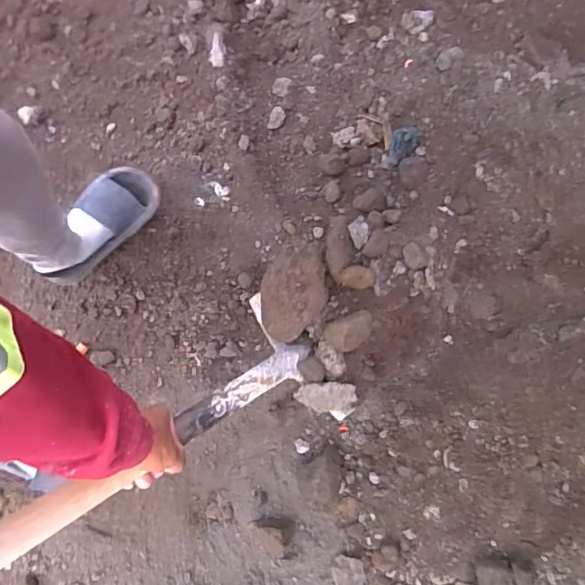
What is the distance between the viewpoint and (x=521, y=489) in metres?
0.819

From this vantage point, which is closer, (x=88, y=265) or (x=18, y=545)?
(x=18, y=545)

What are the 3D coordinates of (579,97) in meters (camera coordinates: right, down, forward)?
(0.541, -0.368, 0.934)

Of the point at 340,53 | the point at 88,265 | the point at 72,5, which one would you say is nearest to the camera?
the point at 88,265

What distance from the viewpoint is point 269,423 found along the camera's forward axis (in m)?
0.946

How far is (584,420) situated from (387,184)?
596 mm

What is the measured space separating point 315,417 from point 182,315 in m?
0.330

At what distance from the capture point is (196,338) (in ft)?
3.193

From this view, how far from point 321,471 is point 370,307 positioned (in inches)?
14.23

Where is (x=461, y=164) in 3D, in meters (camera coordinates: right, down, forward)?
(0.350, -0.265, 1.024)

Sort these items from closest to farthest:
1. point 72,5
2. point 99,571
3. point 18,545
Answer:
point 18,545 < point 99,571 < point 72,5

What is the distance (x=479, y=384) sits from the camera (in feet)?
2.888

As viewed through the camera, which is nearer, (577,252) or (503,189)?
(577,252)

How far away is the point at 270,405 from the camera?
952 mm

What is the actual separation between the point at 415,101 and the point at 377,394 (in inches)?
24.55

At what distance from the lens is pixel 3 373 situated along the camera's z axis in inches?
10.58

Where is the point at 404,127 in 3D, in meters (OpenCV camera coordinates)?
(0.239, -0.353, 1.057)

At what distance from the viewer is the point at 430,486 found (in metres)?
0.867

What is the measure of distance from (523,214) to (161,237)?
28.94 inches

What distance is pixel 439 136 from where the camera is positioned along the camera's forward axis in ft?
3.436

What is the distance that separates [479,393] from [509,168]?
0.454 meters

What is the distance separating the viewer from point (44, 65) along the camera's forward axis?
119.0 cm

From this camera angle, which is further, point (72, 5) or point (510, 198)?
point (72, 5)
